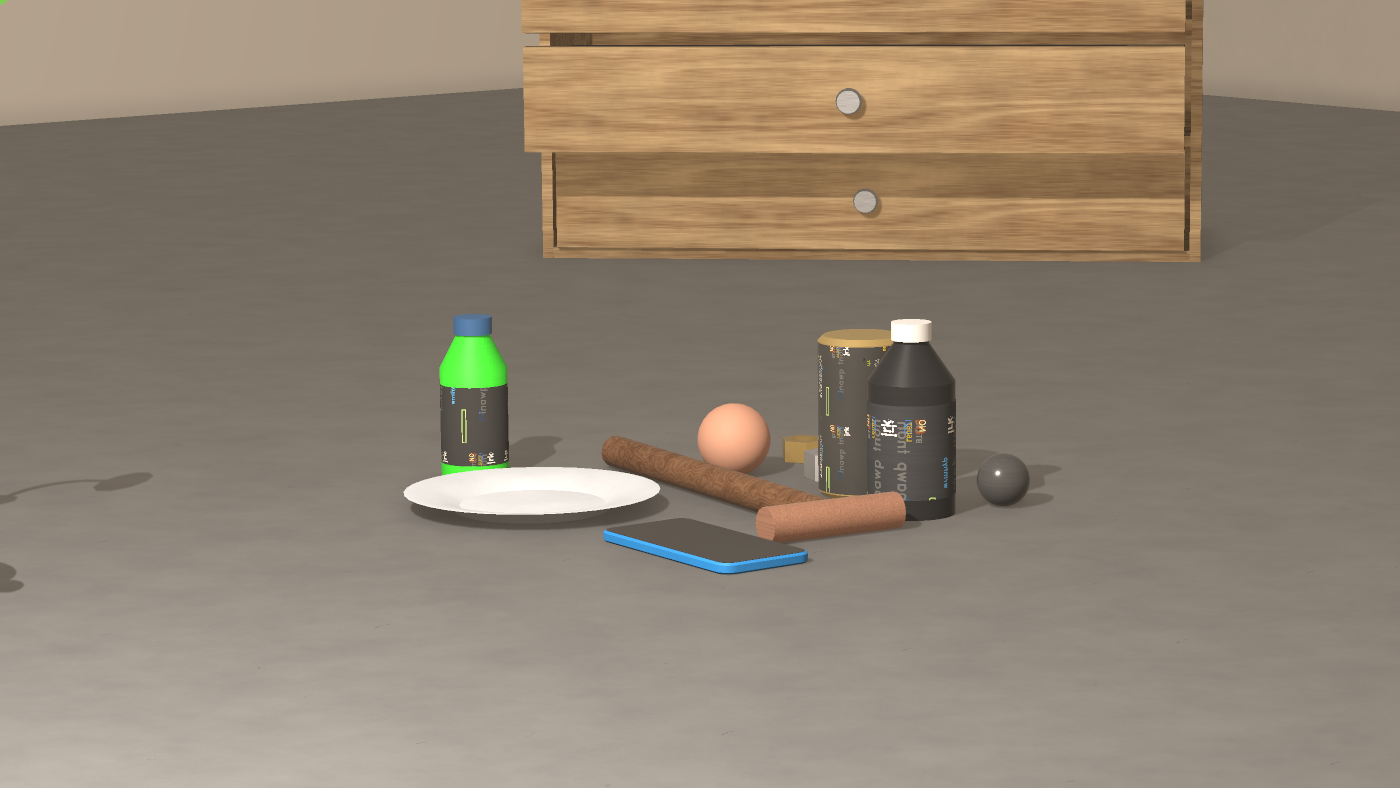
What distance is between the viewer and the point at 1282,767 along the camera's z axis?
2.150 meters

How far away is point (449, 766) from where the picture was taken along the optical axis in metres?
2.171

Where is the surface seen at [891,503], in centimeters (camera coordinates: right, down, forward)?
(13.8, 7.9, 280.8)

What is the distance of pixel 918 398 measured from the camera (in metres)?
2.835

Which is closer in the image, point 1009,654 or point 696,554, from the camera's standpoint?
point 1009,654

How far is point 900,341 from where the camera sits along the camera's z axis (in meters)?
2.849

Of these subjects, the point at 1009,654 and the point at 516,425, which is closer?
the point at 1009,654

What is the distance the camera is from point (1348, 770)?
2.142m

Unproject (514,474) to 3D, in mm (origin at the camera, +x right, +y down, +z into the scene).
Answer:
(-142, 62, 2986)

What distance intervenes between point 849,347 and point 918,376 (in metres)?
0.087

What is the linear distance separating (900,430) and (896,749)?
667 millimetres

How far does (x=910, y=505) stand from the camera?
2848 mm

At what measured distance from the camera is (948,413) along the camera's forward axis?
2850 mm

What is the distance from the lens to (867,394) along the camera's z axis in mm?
2864

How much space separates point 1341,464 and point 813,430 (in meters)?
0.447

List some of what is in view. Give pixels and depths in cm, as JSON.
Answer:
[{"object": "ball", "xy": [734, 438], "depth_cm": 300.4}]

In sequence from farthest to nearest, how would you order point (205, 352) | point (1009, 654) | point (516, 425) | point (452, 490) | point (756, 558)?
point (205, 352) > point (516, 425) > point (452, 490) > point (756, 558) > point (1009, 654)

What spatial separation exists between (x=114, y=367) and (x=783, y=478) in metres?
0.850
